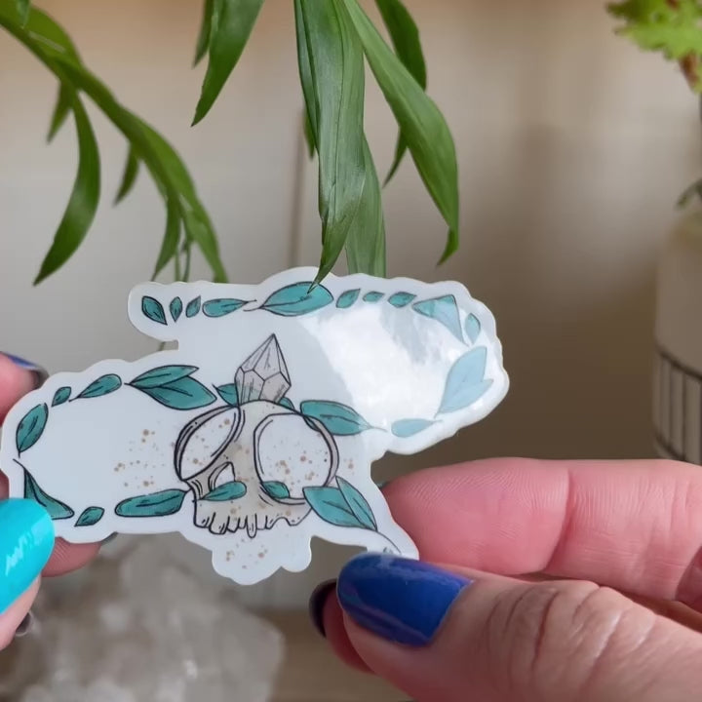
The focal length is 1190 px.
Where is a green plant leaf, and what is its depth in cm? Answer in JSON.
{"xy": [77, 199], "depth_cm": 25.6}
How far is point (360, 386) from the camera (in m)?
0.214
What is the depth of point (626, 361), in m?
0.341
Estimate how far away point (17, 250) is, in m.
0.321
